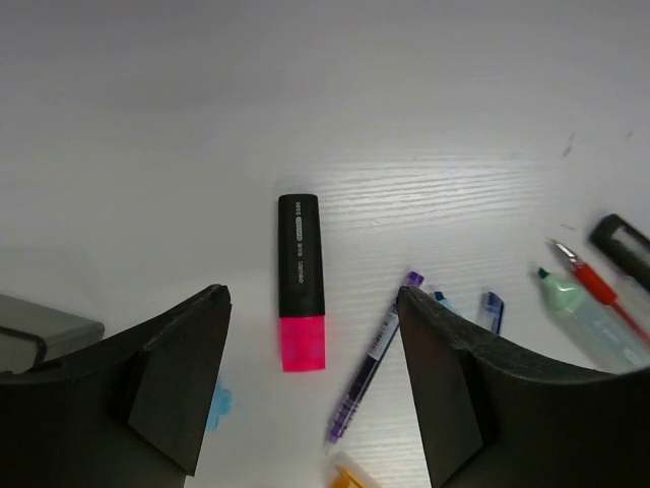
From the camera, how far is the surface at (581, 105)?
26.0 centimeters
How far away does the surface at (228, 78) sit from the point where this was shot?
24.6 centimeters
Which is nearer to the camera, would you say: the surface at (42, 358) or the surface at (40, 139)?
the surface at (42, 358)
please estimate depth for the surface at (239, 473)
23.7 centimeters
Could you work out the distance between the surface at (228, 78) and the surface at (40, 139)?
11.9 centimeters
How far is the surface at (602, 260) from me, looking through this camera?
25.5 centimeters
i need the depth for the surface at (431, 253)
24.9 centimeters
